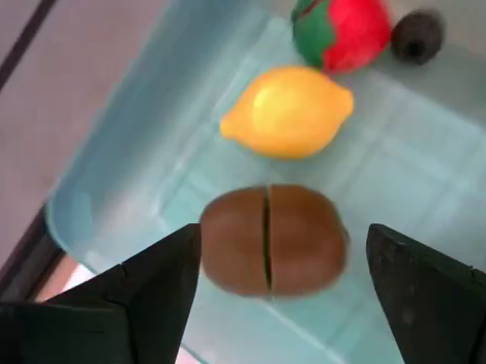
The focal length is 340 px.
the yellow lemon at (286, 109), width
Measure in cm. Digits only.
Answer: 4
